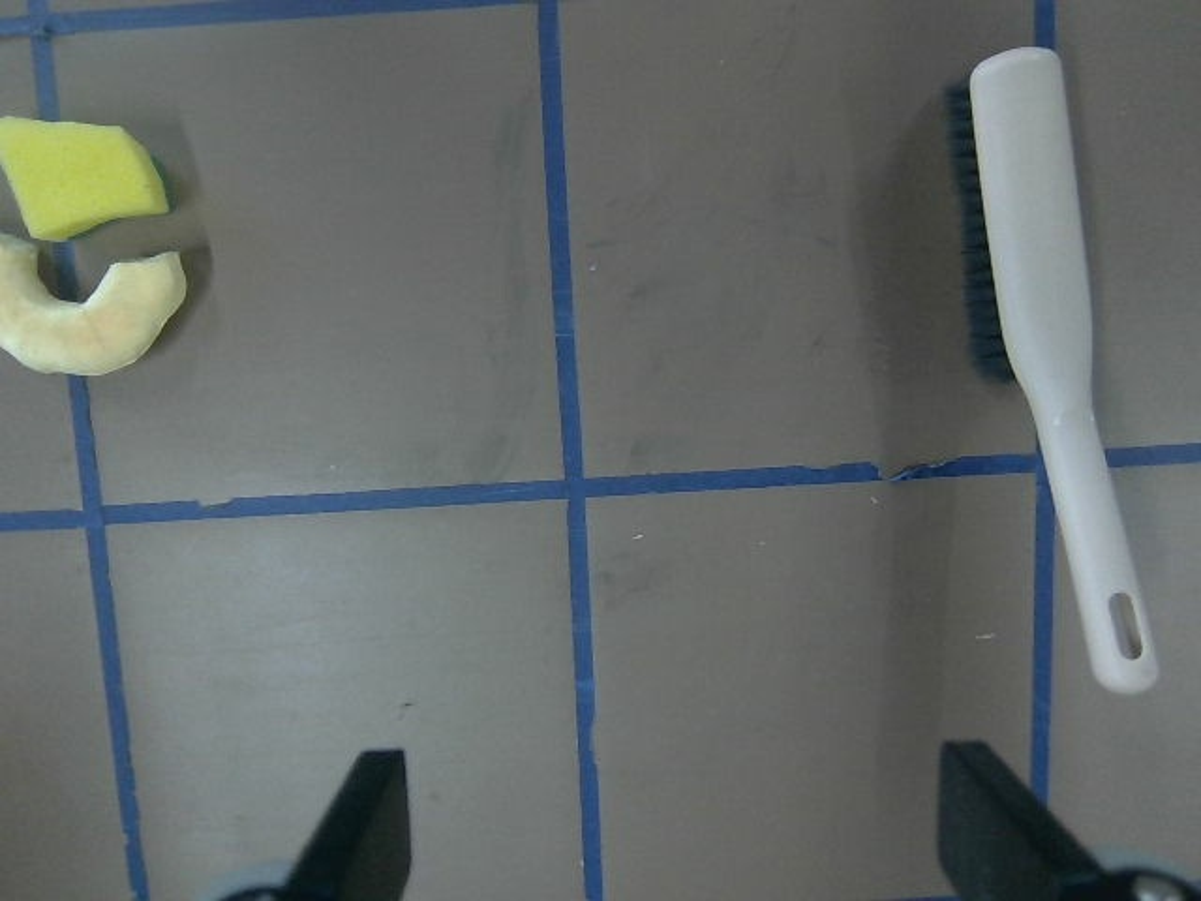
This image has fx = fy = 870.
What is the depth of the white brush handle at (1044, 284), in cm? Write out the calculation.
Actual size ≈ 27.3 cm
Edges: (1007, 51), (1110, 687)
Size in pixels = √((1110 − 1007)² + (687 − 51)²) = 644 px
Distance from the camera = focal length × actual size / size in pixels = 870 × 27.3 / 644 = 36.9 cm
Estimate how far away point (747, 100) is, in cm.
41.5
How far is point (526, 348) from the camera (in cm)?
43.0
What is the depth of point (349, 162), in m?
0.419
